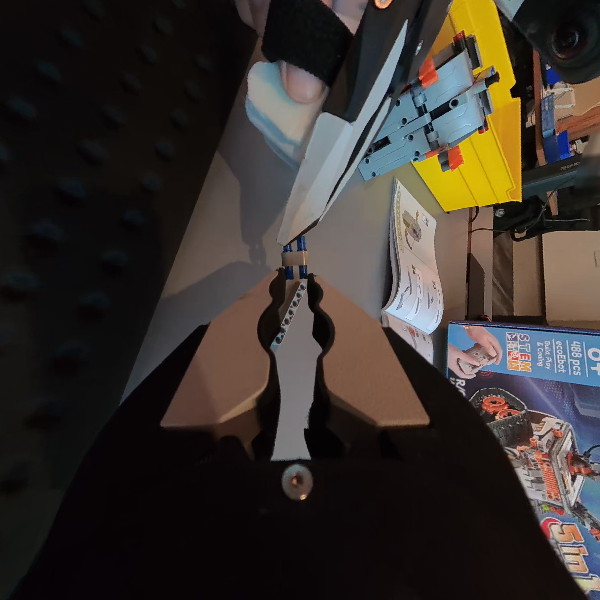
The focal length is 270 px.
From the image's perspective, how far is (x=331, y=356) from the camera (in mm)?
83

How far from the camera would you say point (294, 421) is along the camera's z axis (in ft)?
0.694

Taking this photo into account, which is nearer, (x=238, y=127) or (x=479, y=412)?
(x=238, y=127)

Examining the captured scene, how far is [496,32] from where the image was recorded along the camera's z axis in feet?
1.217

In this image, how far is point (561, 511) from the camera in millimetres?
285

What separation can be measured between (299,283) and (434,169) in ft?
0.996

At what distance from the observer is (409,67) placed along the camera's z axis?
0.134m

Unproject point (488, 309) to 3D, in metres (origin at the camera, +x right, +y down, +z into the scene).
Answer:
(0.428, 0.021, 0.603)

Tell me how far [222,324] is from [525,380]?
0.394 m

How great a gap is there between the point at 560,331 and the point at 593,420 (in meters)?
0.101

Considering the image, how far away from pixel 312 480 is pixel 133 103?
175 mm

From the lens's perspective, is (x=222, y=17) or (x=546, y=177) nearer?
(x=222, y=17)

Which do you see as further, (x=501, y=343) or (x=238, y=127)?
(x=501, y=343)

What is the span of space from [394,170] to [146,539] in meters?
0.401

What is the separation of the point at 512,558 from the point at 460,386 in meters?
0.367

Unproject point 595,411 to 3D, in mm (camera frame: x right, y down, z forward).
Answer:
(328, 123, 296)

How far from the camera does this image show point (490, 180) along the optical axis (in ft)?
1.201

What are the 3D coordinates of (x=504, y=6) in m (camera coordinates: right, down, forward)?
(0.100, -0.144, 0.128)

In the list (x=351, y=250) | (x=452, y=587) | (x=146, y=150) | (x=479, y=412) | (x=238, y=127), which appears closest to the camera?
(x=452, y=587)

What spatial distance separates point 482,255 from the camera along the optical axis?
0.596m

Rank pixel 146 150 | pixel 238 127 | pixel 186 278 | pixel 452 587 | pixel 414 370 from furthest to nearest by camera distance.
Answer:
pixel 238 127 > pixel 186 278 > pixel 146 150 > pixel 414 370 > pixel 452 587

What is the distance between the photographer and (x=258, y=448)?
0.187 meters

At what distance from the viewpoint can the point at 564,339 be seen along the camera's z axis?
0.324 m
